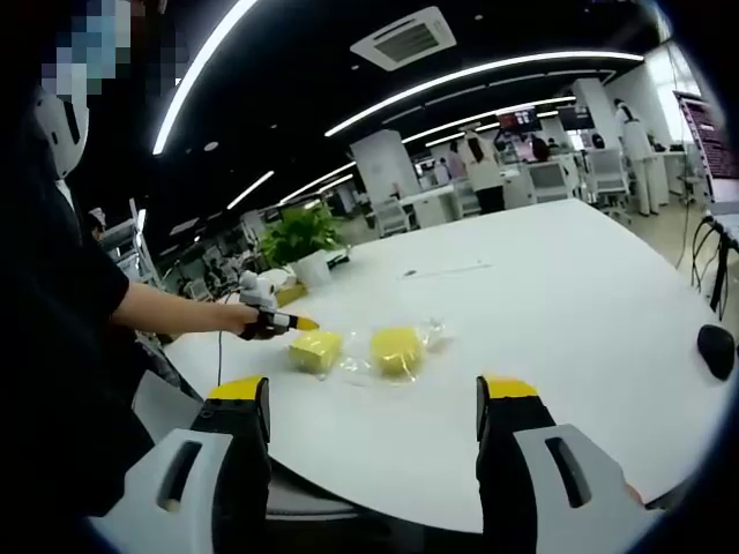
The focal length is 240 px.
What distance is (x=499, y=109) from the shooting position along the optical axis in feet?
14.91

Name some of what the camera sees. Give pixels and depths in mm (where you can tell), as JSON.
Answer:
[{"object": "potted plant", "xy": [298, 240], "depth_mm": 878}, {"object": "black mouse", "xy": [716, 350]}]

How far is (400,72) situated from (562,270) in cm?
380.2

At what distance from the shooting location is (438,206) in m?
3.08

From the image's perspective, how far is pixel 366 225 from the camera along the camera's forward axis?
5.57 metres

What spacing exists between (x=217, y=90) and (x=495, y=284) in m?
3.18

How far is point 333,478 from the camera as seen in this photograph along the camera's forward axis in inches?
7.95

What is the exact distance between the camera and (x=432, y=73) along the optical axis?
2808 millimetres

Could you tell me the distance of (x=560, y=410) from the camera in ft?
0.56

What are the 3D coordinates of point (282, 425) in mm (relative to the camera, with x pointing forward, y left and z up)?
(308, 139, -238)

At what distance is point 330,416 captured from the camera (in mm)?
305

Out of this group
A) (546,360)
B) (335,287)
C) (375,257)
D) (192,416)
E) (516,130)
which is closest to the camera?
(546,360)

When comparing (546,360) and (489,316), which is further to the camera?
(489,316)

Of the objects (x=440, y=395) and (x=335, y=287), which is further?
(x=335, y=287)

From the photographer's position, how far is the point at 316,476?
208 millimetres

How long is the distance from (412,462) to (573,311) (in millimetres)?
324

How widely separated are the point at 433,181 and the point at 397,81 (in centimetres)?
273.9

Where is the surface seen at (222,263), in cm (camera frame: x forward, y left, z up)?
(496.6, 350.1, 21.5)
